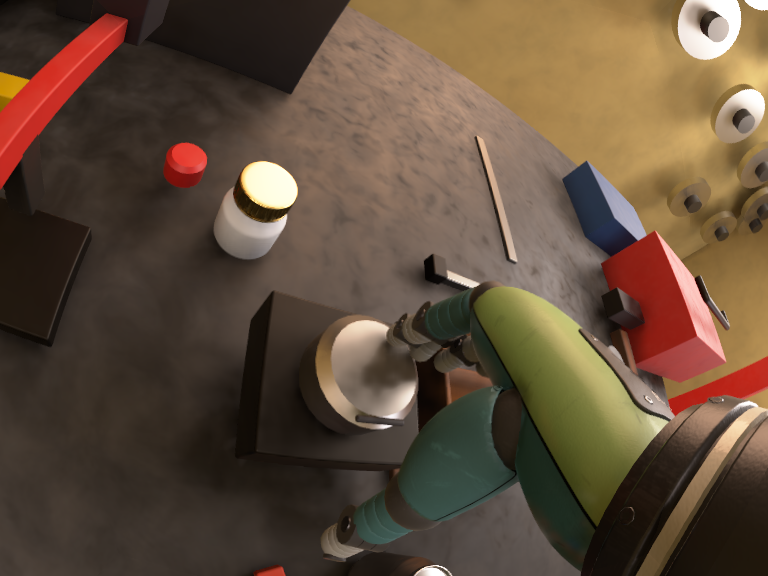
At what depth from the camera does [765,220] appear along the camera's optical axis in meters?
2.318

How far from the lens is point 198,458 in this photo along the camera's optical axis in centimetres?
22.8

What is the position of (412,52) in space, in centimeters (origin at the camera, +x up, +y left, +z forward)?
(53.5, -6.5, 78.2)

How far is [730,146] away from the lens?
1.992m

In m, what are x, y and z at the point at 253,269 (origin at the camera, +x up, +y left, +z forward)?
(0.016, 0.111, 0.321)

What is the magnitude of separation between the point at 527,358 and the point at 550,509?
0.040 meters

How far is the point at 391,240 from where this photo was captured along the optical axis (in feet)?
1.434

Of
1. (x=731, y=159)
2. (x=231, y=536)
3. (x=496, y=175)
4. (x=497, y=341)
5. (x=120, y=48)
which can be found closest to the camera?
(x=497, y=341)

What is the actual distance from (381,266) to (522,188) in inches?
18.46

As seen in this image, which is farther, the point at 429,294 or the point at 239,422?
the point at 429,294

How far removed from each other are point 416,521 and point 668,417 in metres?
0.079

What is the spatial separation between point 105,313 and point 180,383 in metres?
0.075

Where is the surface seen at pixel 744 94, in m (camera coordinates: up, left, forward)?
(1.137, -2.118, 1.406)

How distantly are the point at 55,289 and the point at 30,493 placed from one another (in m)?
0.134

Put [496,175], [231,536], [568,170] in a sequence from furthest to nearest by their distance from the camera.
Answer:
[568,170], [496,175], [231,536]

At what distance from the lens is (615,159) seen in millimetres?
2260

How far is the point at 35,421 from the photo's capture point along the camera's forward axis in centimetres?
17.0

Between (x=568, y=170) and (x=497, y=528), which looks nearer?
(x=497, y=528)

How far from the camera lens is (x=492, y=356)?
0.358 feet

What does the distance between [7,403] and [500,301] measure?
29.1 cm

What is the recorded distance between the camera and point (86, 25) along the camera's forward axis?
0.311 metres

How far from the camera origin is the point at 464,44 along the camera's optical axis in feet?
5.473

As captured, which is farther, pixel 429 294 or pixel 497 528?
pixel 429 294
